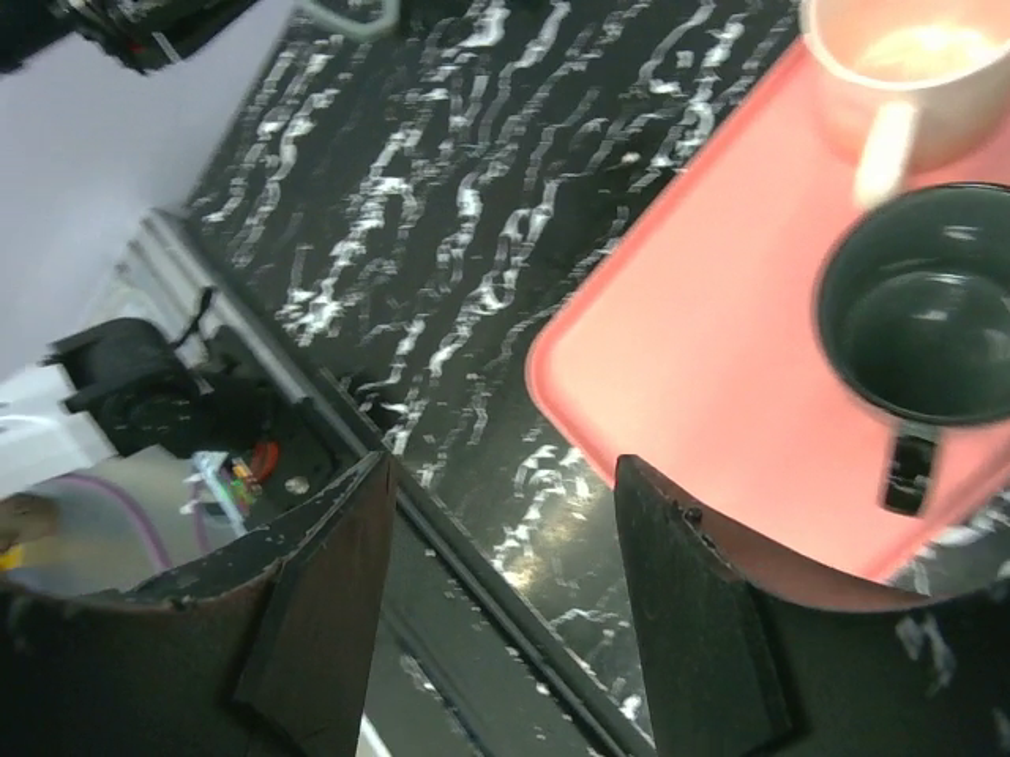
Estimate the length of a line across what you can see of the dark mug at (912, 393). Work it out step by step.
True size: about 12.1 cm
Edge pixels: (912, 191), (912, 513)
Apparent size = 513 - 191 = 322 px
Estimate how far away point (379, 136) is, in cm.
50.3
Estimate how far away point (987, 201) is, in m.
0.22
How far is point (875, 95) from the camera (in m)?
0.24
